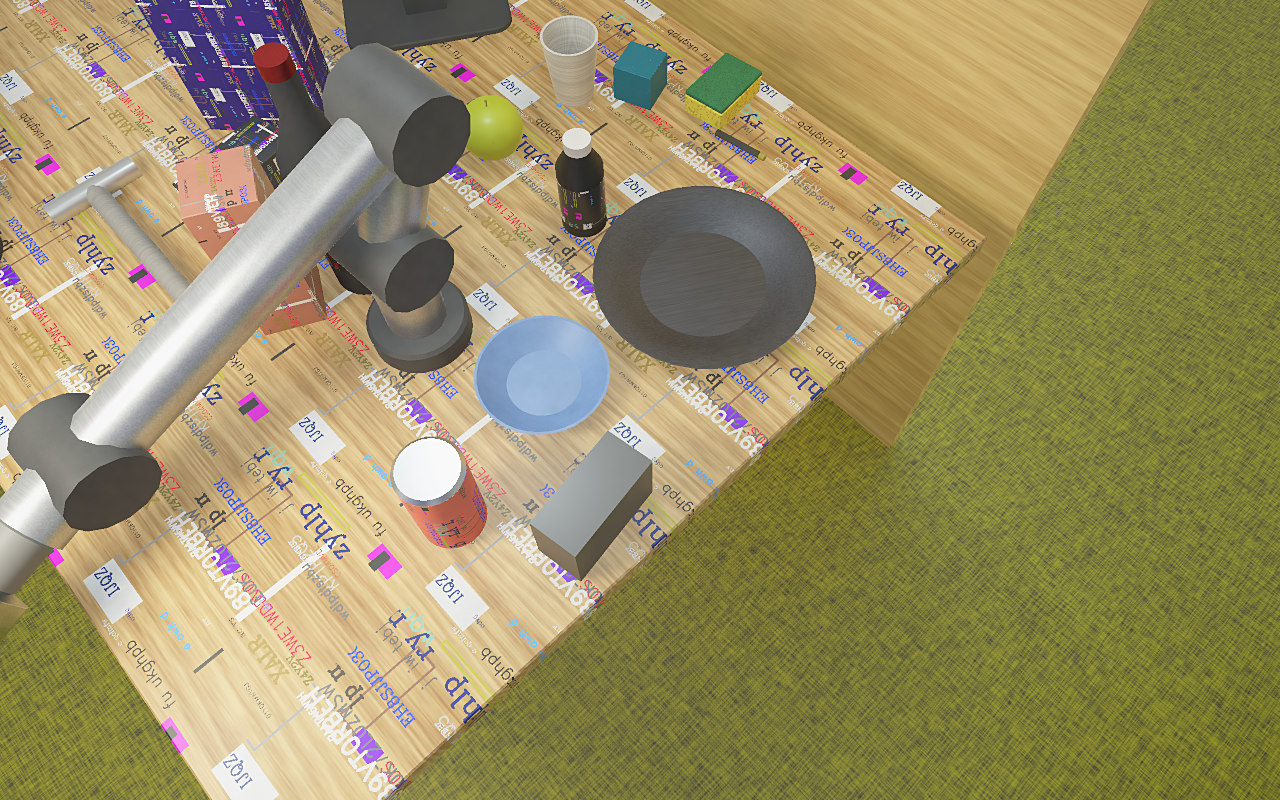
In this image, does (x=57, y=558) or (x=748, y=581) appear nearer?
(x=57, y=558)

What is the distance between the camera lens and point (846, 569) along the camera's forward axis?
152.8cm

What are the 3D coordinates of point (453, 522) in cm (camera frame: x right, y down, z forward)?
(-16.8, 11.1, 80.3)

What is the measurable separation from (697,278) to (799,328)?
0.127 m

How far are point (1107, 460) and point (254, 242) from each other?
148.7 cm

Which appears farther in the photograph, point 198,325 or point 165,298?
point 165,298

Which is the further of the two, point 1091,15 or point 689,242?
point 689,242

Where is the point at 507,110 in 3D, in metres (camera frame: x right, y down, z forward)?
(-0.155, -0.339, 1.041)

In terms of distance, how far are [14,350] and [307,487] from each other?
38.4cm

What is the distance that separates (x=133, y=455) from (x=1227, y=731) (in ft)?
5.170

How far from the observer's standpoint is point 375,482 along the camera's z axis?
894 mm

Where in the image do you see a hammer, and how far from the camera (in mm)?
(118, 220), 1019 mm

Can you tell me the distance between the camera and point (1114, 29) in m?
0.826

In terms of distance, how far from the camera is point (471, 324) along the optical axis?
96.6cm

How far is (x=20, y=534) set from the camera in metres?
0.730

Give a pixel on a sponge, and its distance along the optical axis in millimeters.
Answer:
(722, 90), 1095 millimeters

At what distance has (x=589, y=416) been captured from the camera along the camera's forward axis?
927 mm

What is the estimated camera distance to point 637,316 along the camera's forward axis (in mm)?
972

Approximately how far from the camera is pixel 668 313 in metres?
0.980
